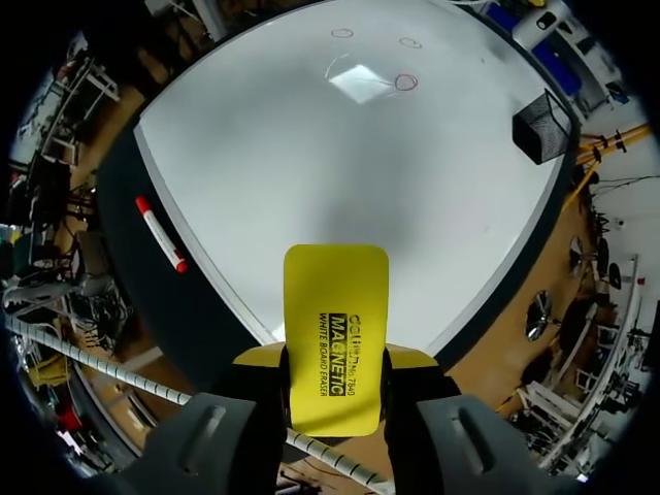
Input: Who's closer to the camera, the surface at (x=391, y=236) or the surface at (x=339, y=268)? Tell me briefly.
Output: The surface at (x=339, y=268) is nearer.
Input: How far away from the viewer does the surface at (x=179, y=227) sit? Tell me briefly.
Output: The camera is 21.3cm from the surface at (x=179, y=227).
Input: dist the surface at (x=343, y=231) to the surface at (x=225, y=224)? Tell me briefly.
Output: They're about 12.8cm apart.
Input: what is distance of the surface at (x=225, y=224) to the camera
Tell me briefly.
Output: I'd say 21.3cm.
